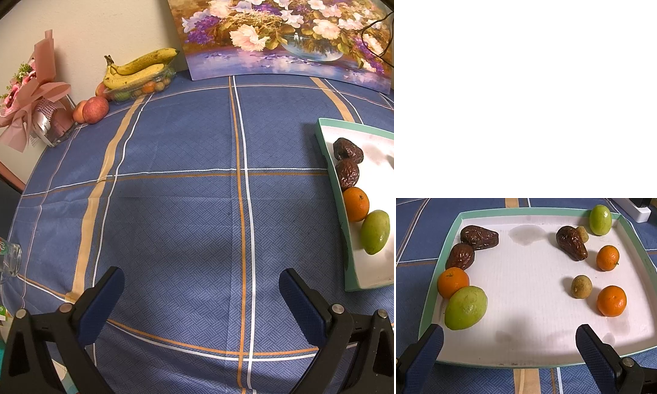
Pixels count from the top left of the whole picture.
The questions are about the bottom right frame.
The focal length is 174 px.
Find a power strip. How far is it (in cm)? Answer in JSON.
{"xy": [629, 203], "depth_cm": 29.1}
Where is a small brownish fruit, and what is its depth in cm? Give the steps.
Position in the image: (581, 286)
Opposite edges: (579, 299), (583, 275)
Size in the image = sqrt((583 - 579)^2 + (299 - 275)^2) = 24 px
Real size: about 2.7 cm
Distance from the camera = focal length * real size / size in the image = 174 * 2.7 / 24 = 19.6 cm
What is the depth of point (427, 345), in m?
0.083
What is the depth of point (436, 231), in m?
0.293
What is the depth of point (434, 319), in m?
0.181
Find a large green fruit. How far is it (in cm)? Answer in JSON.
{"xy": [466, 307], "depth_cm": 16.5}
